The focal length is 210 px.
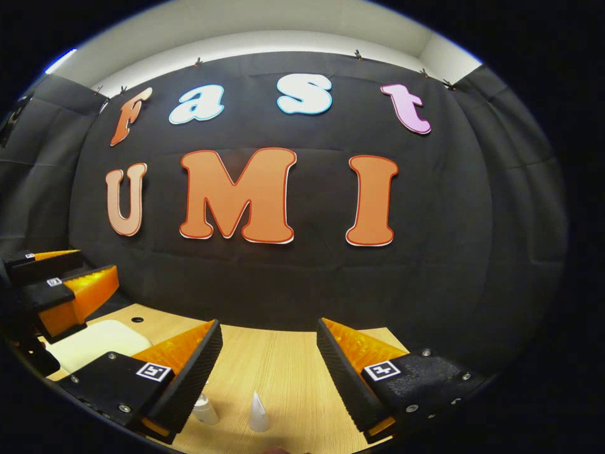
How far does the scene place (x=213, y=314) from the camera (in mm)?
644

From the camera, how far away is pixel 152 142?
0.578 m

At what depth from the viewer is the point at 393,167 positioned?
616 millimetres

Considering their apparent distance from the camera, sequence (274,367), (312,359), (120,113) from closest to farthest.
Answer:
(274,367) → (312,359) → (120,113)

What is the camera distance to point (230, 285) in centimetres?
62.6

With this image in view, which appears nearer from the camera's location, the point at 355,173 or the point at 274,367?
the point at 274,367

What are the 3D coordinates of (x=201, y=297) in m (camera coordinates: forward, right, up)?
(0.630, -0.356, -0.293)

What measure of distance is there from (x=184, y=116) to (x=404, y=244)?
38.02 inches

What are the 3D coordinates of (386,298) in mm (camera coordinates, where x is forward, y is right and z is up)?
(654, 314, -284)

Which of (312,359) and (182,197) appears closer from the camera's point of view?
(312,359)

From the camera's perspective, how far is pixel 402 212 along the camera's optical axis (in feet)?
2.060

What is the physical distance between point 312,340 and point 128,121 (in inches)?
53.00

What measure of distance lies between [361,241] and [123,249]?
0.917 metres

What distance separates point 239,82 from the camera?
583 mm

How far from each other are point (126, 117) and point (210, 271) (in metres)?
0.968

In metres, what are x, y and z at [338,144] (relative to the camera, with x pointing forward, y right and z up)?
(0.601, 0.125, 0.299)

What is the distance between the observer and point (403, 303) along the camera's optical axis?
0.660 metres

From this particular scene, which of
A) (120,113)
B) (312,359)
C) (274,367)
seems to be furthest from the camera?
(120,113)

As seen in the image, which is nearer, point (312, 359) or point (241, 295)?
point (312, 359)

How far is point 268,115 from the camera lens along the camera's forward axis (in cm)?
59.1

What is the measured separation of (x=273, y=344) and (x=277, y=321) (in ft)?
0.335

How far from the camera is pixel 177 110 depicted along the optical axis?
0.582m

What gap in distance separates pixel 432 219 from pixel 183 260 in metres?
0.898
